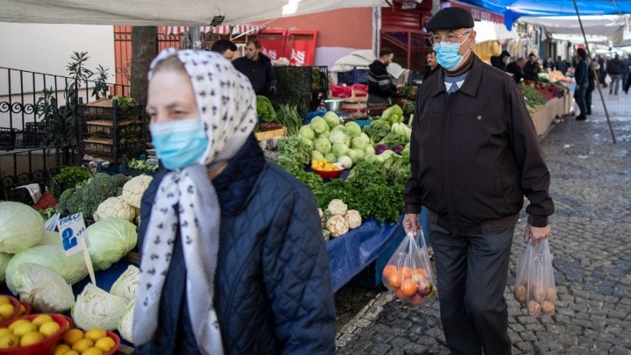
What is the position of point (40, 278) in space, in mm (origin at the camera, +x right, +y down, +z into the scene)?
(-1366, 501, 3109)

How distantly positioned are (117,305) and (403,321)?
7.80 feet

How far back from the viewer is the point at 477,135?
3230 millimetres

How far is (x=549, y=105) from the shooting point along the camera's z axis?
653 inches

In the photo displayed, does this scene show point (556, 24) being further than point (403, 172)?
Yes

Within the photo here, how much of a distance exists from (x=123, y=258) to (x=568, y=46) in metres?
50.4

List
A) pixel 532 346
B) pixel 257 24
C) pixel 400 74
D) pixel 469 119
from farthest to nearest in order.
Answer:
pixel 257 24 > pixel 400 74 > pixel 532 346 > pixel 469 119

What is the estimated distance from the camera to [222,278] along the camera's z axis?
1.75 meters

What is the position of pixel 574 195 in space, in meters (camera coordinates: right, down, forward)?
(3.76, 0.27, 9.09)

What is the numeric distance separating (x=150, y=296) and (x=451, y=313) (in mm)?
2206

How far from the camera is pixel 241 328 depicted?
1.76 metres

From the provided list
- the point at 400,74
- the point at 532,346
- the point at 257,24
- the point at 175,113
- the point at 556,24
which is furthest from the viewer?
the point at 556,24

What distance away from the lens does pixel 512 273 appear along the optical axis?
19.0 feet

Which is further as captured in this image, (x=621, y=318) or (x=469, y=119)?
(x=621, y=318)

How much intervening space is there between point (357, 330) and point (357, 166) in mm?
1864

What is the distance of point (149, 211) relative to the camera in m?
1.94

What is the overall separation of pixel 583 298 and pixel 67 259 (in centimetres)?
401

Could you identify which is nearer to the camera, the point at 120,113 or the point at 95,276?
the point at 95,276

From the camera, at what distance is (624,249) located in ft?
21.3

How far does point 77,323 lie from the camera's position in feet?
9.96

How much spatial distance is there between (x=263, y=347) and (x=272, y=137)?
501 centimetres

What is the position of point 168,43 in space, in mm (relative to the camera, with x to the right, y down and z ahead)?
(-3615, -3302, 15406)

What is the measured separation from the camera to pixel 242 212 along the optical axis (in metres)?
1.73
